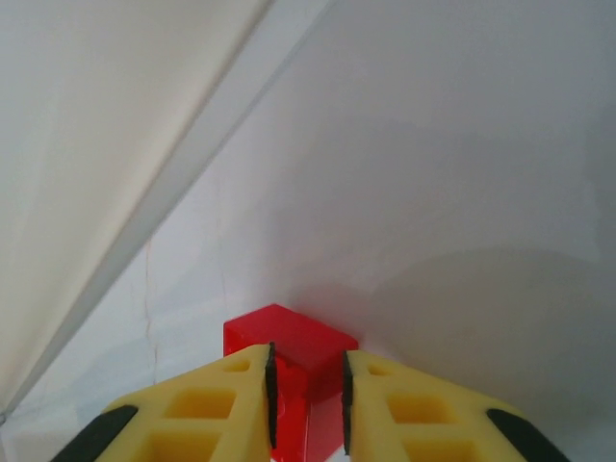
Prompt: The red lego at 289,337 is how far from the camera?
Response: 10.3 centimetres

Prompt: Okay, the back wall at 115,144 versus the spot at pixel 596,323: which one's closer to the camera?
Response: the spot at pixel 596,323

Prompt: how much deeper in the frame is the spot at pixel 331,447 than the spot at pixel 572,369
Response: 2.7 centimetres

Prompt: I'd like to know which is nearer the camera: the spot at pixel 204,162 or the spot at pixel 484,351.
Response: the spot at pixel 484,351

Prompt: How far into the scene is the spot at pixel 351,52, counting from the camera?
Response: 9.3 centimetres

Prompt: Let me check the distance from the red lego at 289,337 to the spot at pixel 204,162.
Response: 7.9 centimetres

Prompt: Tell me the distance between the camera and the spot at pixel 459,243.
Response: 8.3 centimetres

